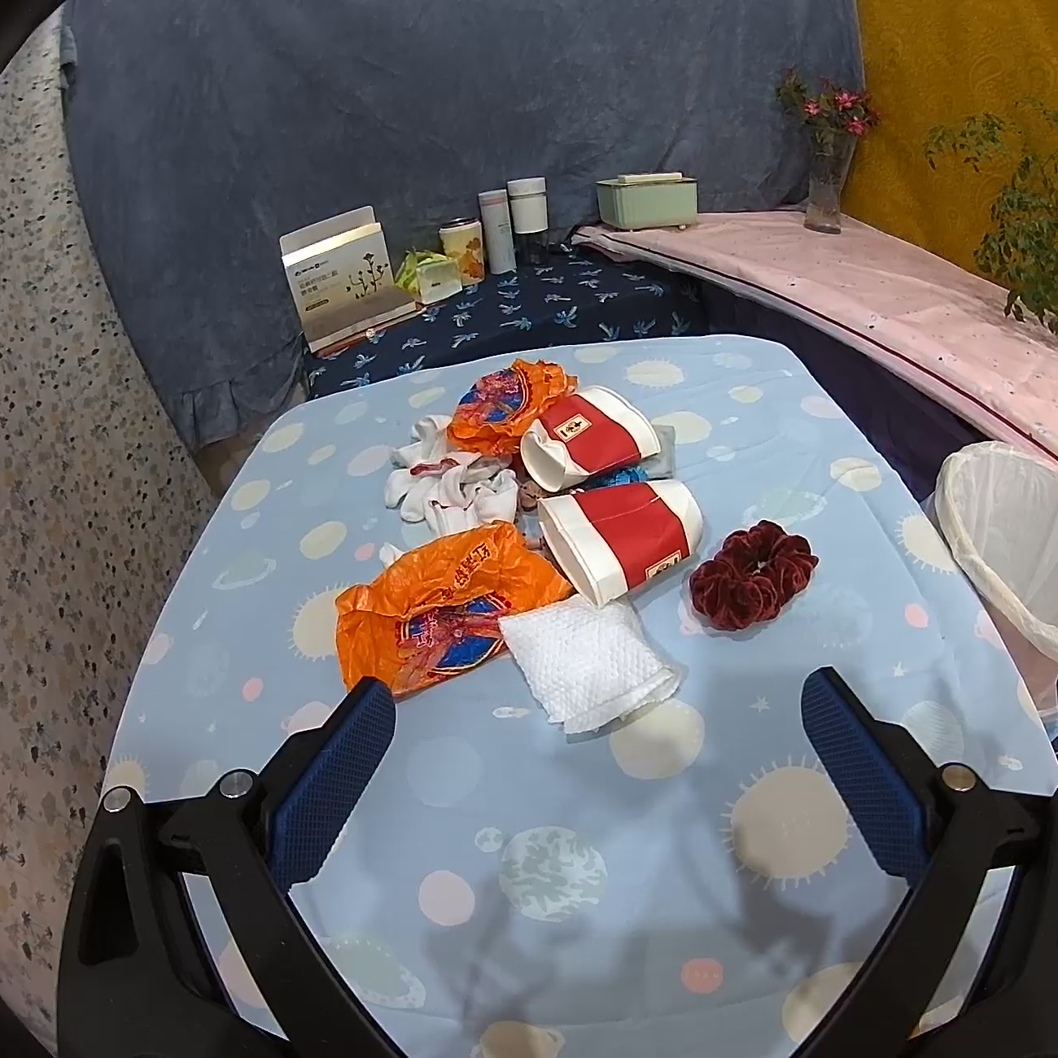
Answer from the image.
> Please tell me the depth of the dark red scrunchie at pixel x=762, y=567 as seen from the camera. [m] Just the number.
0.299
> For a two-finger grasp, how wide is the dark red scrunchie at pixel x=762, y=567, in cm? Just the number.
5.3
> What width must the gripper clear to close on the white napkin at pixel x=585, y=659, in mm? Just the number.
67
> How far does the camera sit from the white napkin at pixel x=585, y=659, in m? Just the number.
0.257
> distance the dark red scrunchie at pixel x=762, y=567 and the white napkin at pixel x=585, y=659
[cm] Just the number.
12.5
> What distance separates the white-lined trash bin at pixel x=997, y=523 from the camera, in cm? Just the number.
41.5
